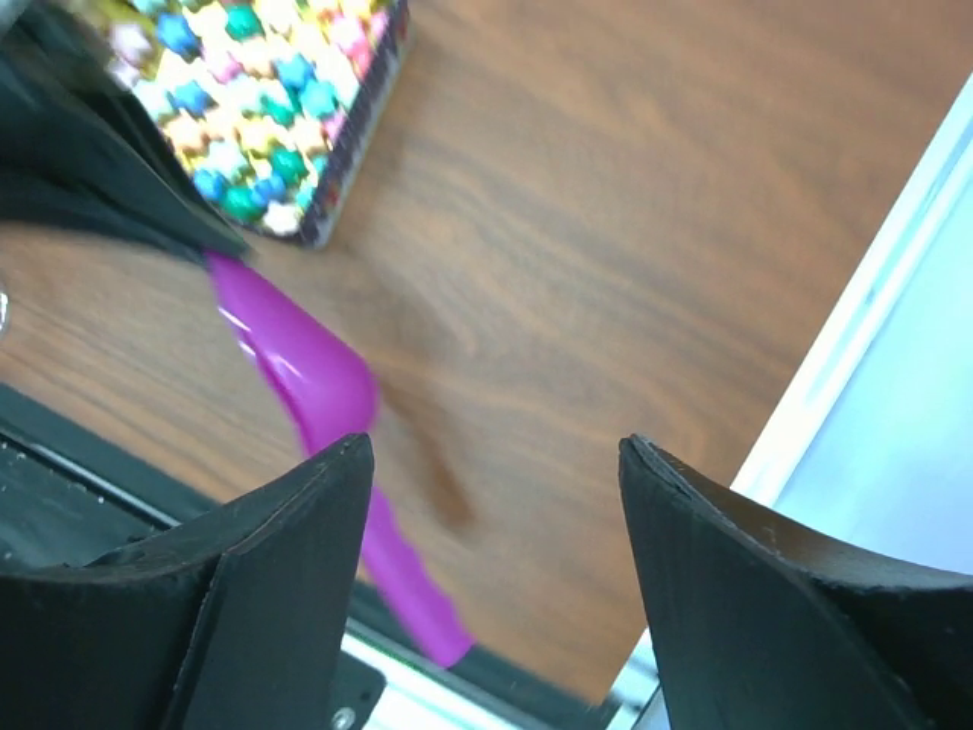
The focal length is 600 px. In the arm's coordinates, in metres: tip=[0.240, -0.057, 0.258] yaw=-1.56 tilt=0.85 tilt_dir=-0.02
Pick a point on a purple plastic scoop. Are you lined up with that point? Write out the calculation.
Purple plastic scoop: at (326, 387)
Where the gripper would land if lowered vertically: (486, 391)
Gap right in the picture ≈ -0.069 m
Gap up in the picture ≈ 0.010 m
Picture right, in the arm's axes = (cos(yaw), sin(yaw)) = (cos(-1.56), sin(-1.56)) = (0.011, -1.000)
Picture up, in the arm's axes = (-sin(yaw), cos(yaw)) = (1.000, 0.011)
Move = gap right × picture right + gap up × picture up = -0.069 × (0.011, -1.000) + 0.010 × (1.000, 0.011) = (0.009, 0.069) m
Goal = tip + move = (0.240, -0.057) + (0.009, 0.069) = (0.249, 0.012) m
Length of the move = √(0.009² + 0.069²) = 0.070 m
Lined up (within 0.02 m)? 0.070 ≥ 0.02, so no
